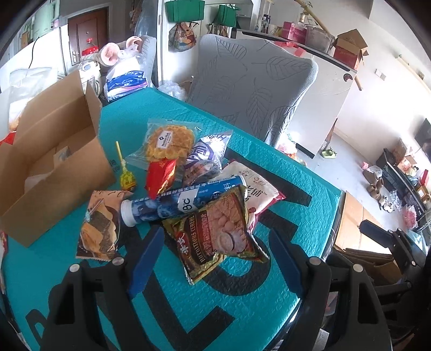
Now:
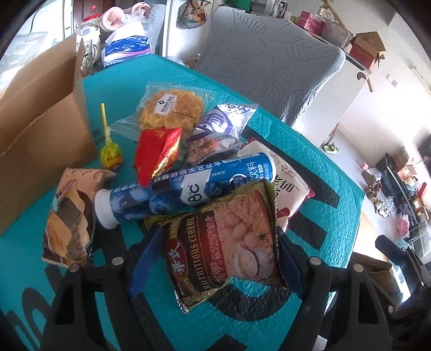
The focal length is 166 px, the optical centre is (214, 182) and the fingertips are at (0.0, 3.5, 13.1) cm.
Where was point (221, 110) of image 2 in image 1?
[204, 141]
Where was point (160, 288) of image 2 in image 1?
[173, 268]
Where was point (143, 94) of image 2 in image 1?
[146, 130]
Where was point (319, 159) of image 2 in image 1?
[292, 167]
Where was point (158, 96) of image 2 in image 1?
[158, 133]
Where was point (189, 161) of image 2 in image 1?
[186, 183]
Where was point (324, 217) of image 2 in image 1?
[295, 214]
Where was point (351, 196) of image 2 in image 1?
[326, 195]
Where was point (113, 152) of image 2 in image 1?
[130, 178]
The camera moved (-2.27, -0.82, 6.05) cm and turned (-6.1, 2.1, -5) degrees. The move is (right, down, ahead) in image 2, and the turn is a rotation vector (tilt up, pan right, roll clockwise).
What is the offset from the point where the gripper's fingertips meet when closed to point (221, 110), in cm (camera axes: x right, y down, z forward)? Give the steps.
Match in image 1: (204, 141)
Lens distortion: small
With the camera's turn undone = (204, 141) rotated by (6.1, -2.1, 5) degrees = (202, 121)
Shift in x = 202 − 221 = -19 px
Pixels from centre = 202 − 214 = -12 px
Depth = (focal length × move right − pixels from centre × move ahead) / shift = (166 × (-2.27) − (-12) × 6.05) / (-19) = (-376.82 − (-72.6)) / (-19) = -304.22 / (-19) = 16.0 cm
Right of the camera ≈ 0.7 cm
Down from the camera ≈ -7.5 cm
From the fingertips = (right, down, depth) − fingertips = (0.7, -7.5, 16.0) − (0.0, 3.5, 13.1) = (0.7, -11.0, 2.9) cm
Between the fingers? no
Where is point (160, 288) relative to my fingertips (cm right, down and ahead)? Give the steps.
Match in image 1: (173, 268)
Lens distortion: too large to triangulate
Depth by eye ≈ 10.6 cm
Right of the camera ≈ -4.3 cm
Down from the camera ≈ 8.3 cm
From the fingertips = (right, down, depth) − fingertips = (-4.3, 8.3, 10.6) − (0.0, 3.5, 13.1) = (-4.3, 4.8, -2.5) cm
Between the fingers? no
